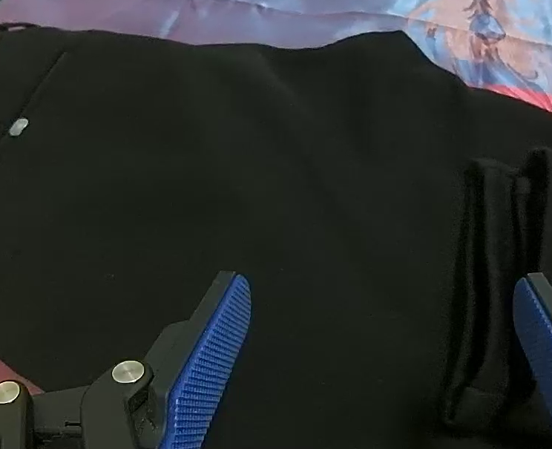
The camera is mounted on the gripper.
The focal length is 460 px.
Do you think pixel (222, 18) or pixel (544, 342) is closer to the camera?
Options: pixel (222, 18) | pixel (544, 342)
pixel (544, 342)
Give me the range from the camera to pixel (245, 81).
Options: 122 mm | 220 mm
220 mm
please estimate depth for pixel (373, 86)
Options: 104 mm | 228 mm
228 mm
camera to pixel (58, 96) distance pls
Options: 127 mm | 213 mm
213 mm
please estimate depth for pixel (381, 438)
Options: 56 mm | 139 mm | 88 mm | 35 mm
139 mm
